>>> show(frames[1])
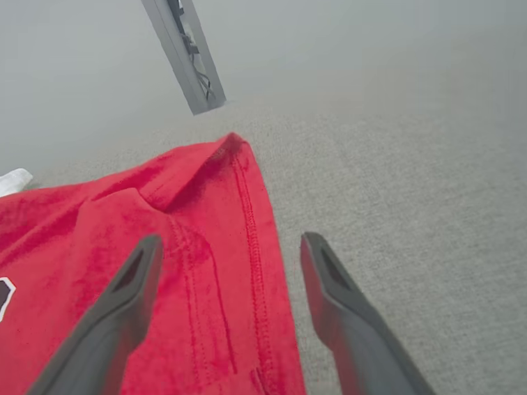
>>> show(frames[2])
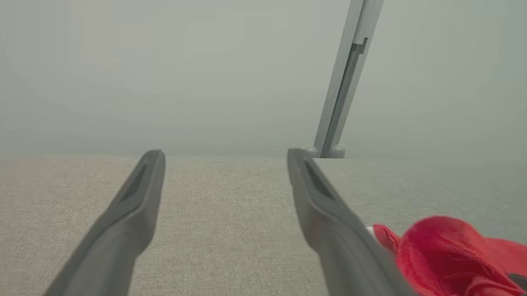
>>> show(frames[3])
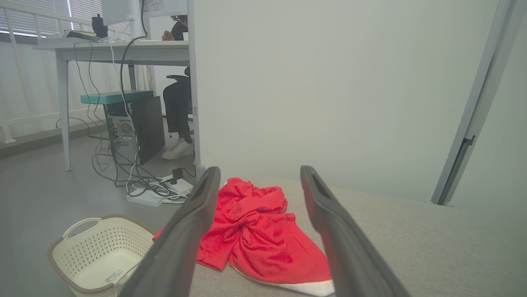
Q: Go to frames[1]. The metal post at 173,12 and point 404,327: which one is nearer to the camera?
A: point 404,327
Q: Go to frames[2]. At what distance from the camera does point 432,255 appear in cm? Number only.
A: 21.5
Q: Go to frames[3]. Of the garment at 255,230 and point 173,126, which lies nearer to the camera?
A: garment at 255,230
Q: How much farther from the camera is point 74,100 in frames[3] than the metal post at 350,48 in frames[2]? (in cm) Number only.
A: 113.1
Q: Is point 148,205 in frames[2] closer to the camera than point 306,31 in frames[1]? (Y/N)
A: Y
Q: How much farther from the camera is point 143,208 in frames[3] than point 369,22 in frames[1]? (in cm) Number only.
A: 49.0
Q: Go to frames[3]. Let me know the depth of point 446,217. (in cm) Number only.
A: 42.3
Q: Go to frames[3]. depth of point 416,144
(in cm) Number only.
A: 70.4
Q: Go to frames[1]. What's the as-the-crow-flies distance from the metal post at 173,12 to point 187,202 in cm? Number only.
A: 47.1
